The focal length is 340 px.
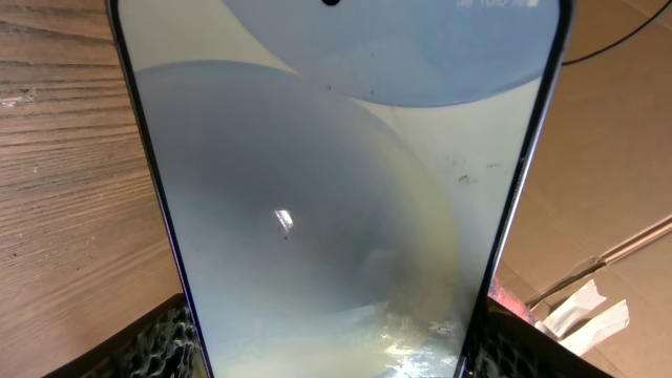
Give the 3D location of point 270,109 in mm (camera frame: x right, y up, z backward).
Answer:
(-12, 14, -61)

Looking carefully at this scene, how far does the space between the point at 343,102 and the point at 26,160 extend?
0.147 m

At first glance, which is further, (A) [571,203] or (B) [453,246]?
(A) [571,203]

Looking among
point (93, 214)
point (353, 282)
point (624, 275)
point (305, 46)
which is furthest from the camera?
point (624, 275)

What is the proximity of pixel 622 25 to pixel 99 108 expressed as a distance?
84.8cm

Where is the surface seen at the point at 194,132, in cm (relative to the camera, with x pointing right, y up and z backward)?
(-2.7, 1.1, -6.4)

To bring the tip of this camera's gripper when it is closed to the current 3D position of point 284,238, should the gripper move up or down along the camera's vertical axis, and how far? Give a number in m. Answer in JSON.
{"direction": "up", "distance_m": 0.023}

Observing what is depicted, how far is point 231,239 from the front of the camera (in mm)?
75

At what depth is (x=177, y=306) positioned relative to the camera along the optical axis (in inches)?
3.27

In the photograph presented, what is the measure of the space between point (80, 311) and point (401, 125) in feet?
0.950

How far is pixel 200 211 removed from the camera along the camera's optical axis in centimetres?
7.2

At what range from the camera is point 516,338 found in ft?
0.227

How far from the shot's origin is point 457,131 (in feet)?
0.198

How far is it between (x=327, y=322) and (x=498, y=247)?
0.144ft

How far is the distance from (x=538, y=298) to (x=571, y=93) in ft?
1.658

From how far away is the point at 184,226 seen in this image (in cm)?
7.3

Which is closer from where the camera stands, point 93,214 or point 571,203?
point 93,214

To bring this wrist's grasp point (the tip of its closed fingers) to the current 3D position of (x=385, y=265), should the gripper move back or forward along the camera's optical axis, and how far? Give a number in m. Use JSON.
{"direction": "back", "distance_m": 0.022}

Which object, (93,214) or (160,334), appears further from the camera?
(93,214)

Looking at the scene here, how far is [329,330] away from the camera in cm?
8.6

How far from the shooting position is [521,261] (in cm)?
86.1

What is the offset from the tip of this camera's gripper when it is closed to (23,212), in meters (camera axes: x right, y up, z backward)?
(-0.140, 0.023, -0.057)

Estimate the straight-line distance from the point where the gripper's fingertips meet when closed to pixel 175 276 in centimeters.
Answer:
27.4

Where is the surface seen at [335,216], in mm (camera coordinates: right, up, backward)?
(0, -6, -70)

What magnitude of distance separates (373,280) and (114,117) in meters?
0.139

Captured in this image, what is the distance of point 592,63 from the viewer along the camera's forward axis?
673 millimetres

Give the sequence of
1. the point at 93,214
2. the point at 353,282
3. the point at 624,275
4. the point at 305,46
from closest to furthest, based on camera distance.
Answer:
1. the point at 305,46
2. the point at 353,282
3. the point at 93,214
4. the point at 624,275
